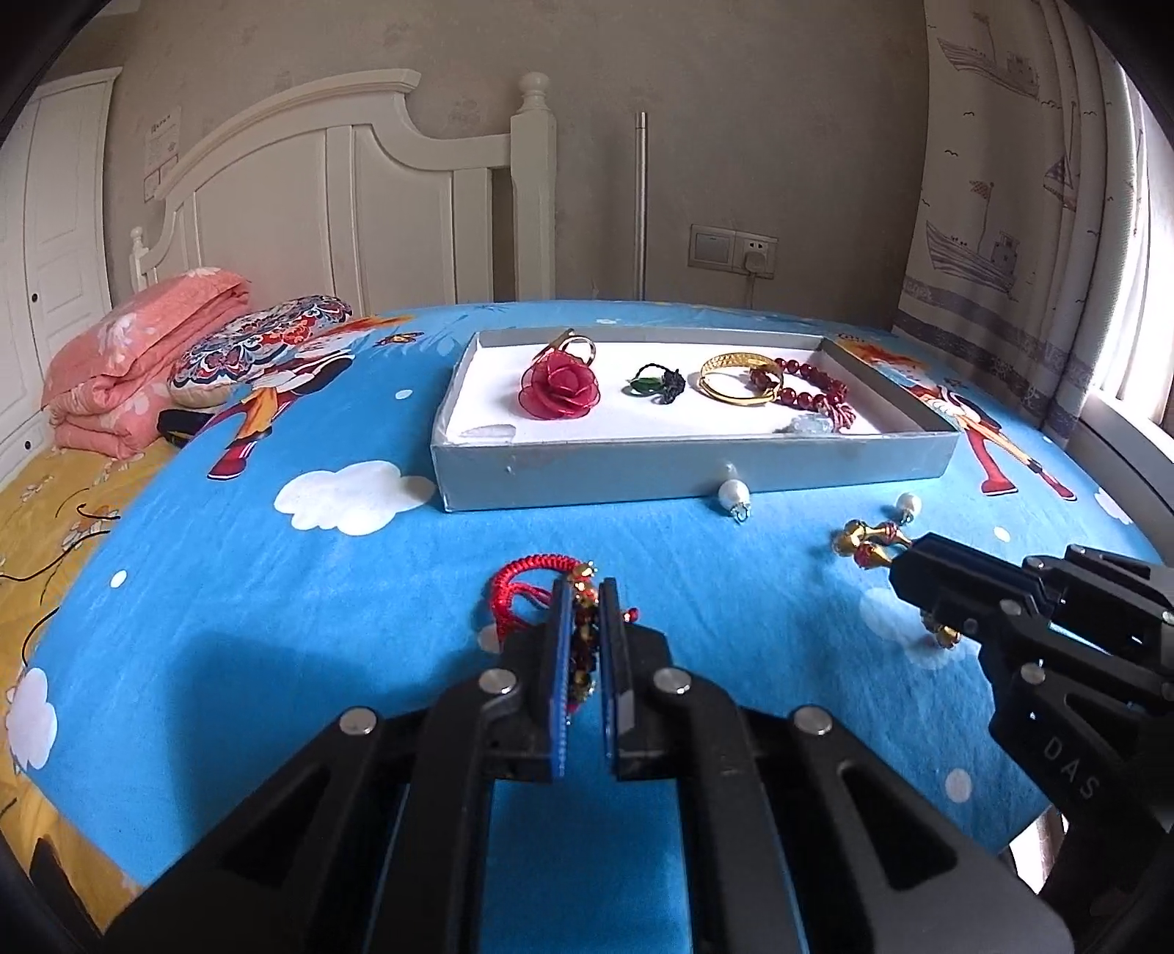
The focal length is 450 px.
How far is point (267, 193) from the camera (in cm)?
72.4
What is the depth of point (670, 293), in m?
0.83
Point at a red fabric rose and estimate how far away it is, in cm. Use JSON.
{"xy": [560, 385], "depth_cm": 25.1}
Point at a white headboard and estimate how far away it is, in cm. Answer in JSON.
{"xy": [320, 190], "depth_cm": 72.5}
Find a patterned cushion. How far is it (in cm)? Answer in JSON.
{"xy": [258, 339], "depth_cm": 53.1}
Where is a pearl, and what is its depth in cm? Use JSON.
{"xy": [731, 494], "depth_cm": 18.9}
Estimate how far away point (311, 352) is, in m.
0.37
